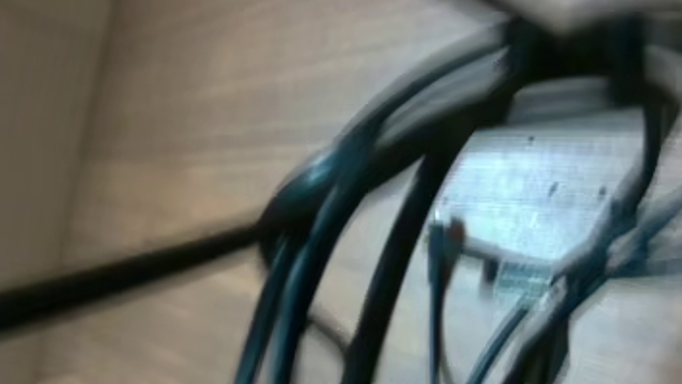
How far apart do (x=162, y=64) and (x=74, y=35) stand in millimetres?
203

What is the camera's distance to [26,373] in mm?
857

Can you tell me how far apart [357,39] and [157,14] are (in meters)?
0.38

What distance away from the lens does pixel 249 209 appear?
1.807 feet

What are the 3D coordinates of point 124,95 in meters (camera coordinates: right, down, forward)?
(-0.272, -0.120, 0.804)

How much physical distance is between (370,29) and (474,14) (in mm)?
95

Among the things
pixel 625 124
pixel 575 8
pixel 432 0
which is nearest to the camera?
pixel 625 124

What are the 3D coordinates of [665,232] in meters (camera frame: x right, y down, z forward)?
(0.154, 0.019, 0.289)

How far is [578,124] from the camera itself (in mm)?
333

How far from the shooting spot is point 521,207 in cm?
34.9

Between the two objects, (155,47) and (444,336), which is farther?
(155,47)

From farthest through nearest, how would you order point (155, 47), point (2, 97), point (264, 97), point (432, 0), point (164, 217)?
point (2, 97), point (155, 47), point (164, 217), point (264, 97), point (432, 0)

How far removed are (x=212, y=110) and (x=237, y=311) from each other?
0.21 m

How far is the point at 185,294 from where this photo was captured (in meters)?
0.60

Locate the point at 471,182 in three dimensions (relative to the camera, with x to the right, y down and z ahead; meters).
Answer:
(0.079, -0.005, 0.379)

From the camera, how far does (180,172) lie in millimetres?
658

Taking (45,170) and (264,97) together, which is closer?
(264,97)

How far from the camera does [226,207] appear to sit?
579 mm

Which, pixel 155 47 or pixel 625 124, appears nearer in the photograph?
pixel 625 124

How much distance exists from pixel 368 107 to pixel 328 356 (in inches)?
7.16

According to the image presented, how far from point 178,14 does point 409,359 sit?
51.2 centimetres

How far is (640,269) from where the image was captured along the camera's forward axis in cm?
29.4

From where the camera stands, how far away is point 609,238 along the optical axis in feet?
1.01
